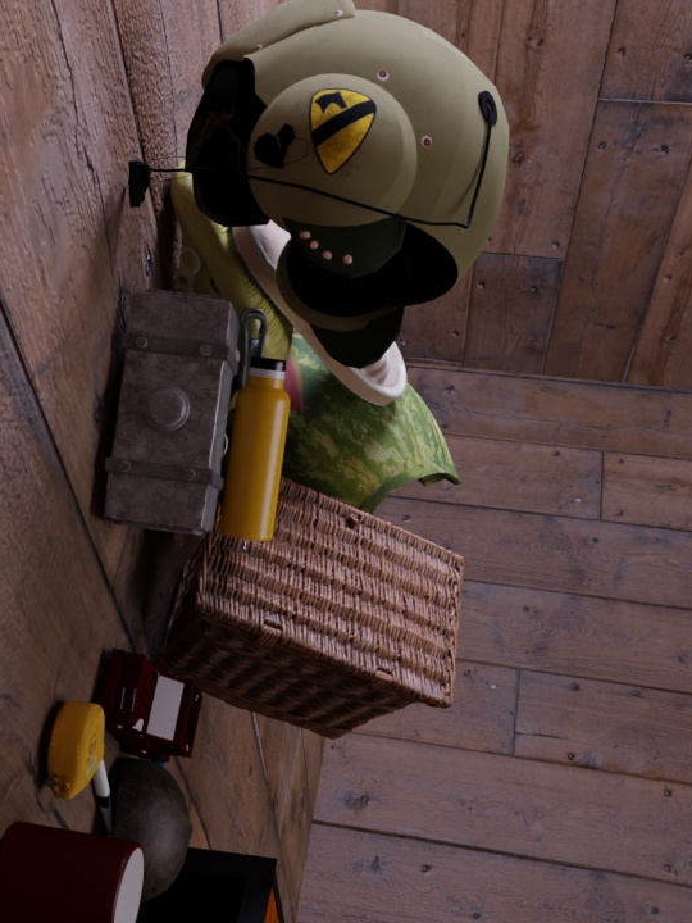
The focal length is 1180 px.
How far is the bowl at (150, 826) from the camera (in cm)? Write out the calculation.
Endpoints: (117, 758), (173, 884)
Real size ≈ 11.8 cm
Apparent size = √((173 - 117)² + (884 - 758)²) = 138 px
Depth = focal length · real size / apparent size = 1180 · 11.8 / 138 = 100.9 cm
